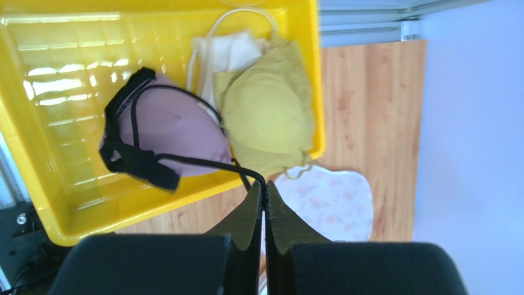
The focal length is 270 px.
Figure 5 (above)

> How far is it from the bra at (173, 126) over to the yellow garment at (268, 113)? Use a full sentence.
The yellow garment at (268, 113) lies at a distance from the bra at (173, 126) of about 116 mm.
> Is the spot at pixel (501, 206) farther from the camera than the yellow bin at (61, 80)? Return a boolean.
true
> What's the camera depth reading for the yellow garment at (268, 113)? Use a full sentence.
Relative to the camera, the yellow garment at (268, 113) sits at a depth of 339 mm.
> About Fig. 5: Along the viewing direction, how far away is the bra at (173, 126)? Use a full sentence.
The estimated depth of the bra at (173, 126) from the camera is 309 mm.
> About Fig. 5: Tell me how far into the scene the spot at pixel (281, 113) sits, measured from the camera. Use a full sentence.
The spot at pixel (281, 113) is at a depth of 350 mm.
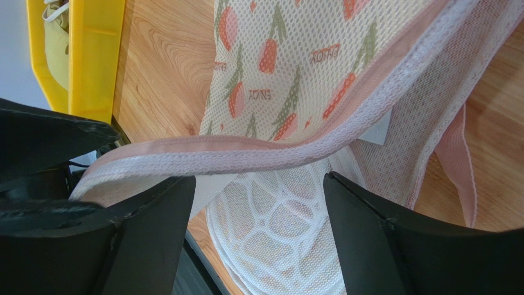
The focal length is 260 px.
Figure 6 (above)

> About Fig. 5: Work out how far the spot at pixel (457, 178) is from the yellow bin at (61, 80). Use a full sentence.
From the spot at pixel (457, 178) to the yellow bin at (61, 80) it is 787 mm.
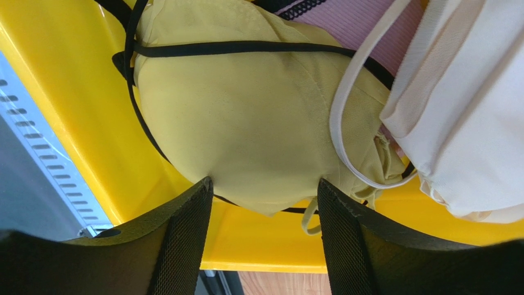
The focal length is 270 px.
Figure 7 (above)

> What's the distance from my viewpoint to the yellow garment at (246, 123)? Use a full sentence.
In this image, the depth of the yellow garment at (246, 123) is roughly 132 mm.
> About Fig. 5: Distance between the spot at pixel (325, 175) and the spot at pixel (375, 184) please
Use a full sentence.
The distance from the spot at pixel (325, 175) to the spot at pixel (375, 184) is 173 mm.
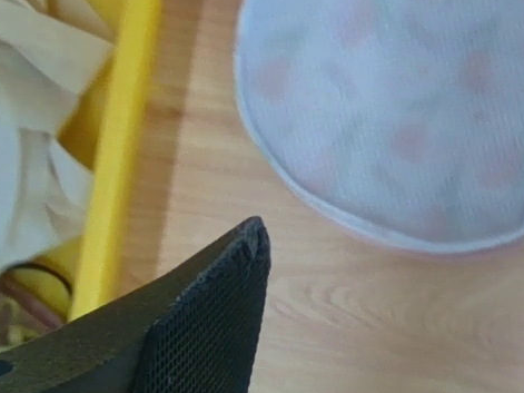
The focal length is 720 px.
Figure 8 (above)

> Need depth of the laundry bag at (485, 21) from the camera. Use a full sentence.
The distance between the camera and the laundry bag at (485, 21) comes out to 360 mm.
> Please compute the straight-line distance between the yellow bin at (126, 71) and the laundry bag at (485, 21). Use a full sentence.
A string stretched from the yellow bin at (126, 71) to the laundry bag at (485, 21) would measure 180 mm.
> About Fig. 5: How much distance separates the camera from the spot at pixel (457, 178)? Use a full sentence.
The camera depth at the spot at pixel (457, 178) is 637 mm.
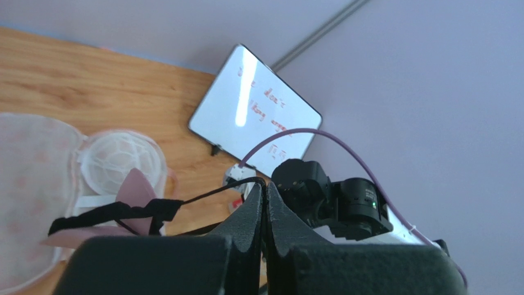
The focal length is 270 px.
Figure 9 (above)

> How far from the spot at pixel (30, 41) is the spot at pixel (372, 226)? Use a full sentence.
The actual distance between the spot at pixel (372, 226) and the spot at pixel (30, 41) is close to 750 mm.
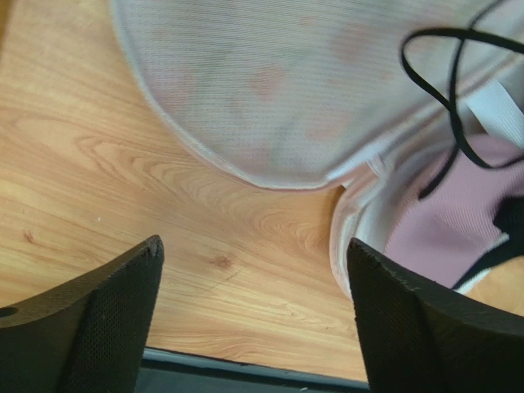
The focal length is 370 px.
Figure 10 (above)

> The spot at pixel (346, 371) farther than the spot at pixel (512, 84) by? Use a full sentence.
The distance from the camera to the spot at pixel (346, 371) exceeds that to the spot at pixel (512, 84) by 196 mm.
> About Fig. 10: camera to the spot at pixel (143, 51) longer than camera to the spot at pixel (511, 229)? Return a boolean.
false
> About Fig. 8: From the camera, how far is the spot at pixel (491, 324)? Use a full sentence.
The range from the camera to the spot at pixel (491, 324) is 373 mm.
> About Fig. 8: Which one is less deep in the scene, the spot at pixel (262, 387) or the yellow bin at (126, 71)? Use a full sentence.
In the comparison between the spot at pixel (262, 387) and the yellow bin at (126, 71), the closer to the camera is the yellow bin at (126, 71).
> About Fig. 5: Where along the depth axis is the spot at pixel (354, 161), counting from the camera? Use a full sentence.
The distance from the camera to the spot at pixel (354, 161) is 576 mm.
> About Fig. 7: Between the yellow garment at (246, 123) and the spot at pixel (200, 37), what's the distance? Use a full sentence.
Taking depth into account, the yellow garment at (246, 123) and the spot at pixel (200, 37) are 45 mm apart.
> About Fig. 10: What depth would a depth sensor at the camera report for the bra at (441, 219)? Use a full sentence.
The camera depth at the bra at (441, 219) is 254 mm.
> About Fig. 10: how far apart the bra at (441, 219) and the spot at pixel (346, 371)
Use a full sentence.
The segment joining the bra at (441, 219) and the spot at pixel (346, 371) has a length of 257 mm.
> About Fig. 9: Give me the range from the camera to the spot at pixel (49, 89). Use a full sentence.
Along the camera's viewing axis, the spot at pixel (49, 89) is 544 mm out.
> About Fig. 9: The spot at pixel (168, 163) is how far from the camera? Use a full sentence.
In camera coordinates, the spot at pixel (168, 163) has a depth of 678 mm.
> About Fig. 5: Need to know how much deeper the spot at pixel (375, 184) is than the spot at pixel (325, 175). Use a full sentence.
The spot at pixel (375, 184) is more remote from the camera than the spot at pixel (325, 175) by 94 mm.
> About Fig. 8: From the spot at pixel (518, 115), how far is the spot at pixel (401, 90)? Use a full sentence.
The vector from the spot at pixel (518, 115) to the spot at pixel (401, 90) has a length of 63 mm.
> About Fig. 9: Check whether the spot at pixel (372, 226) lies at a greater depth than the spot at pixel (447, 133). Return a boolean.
false
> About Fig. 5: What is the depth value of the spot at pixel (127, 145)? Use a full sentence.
The distance between the camera and the spot at pixel (127, 145) comes out to 273 mm.
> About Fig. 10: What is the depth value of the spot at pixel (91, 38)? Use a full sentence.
The camera is separated from the spot at pixel (91, 38) by 175 mm.
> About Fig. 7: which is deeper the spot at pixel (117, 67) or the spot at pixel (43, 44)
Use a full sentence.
Ranking the spot at pixel (117, 67) and the spot at pixel (43, 44) by depth, the farther comes out as the spot at pixel (117, 67).
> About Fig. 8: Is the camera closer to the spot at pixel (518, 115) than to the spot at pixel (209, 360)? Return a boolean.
false
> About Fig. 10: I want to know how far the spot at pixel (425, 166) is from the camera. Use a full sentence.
From where the picture was taken, the spot at pixel (425, 166) is about 250 mm away.
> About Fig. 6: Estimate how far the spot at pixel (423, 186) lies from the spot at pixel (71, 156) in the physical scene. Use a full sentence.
The Euclidean distance from the spot at pixel (71, 156) to the spot at pixel (423, 186) measures 201 mm.
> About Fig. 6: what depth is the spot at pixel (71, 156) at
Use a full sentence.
The camera sees the spot at pixel (71, 156) at a depth of 154 mm.
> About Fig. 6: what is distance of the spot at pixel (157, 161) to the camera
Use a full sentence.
Judging by eye, the spot at pixel (157, 161) is 104 mm from the camera.
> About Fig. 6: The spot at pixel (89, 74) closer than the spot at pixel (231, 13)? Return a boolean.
false
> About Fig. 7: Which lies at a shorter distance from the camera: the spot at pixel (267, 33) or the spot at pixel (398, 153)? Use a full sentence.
Of the spot at pixel (267, 33) and the spot at pixel (398, 153), the lower depth value goes to the spot at pixel (267, 33).
